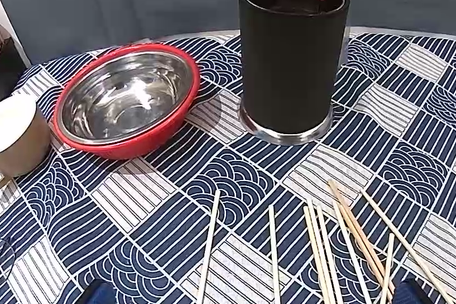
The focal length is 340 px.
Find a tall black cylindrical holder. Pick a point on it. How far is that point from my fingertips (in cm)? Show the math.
Where the fingertips would meet: at (250, 275), depth ~ 13.1 cm
Tall black cylindrical holder: at (291, 14), depth ~ 26.4 cm
Forward = object depth - fingertip depth = 26.4 - 13.1 = 13.3 cm
Right of the fingertips ~ 3.5 cm
Down from the fingertips ~ -18.0 cm
Distance = sqrt(forward**2 + right**2 + down**2) = sqrt(13.3**2 + 3.5**2 + (-18.0)**2) = 22.7 cm
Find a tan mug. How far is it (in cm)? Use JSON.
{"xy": [12, 138], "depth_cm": 32.6}
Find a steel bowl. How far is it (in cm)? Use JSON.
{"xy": [130, 95], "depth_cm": 41.1}
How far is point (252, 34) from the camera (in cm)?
30.1
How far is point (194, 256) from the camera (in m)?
0.320
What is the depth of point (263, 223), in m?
0.338
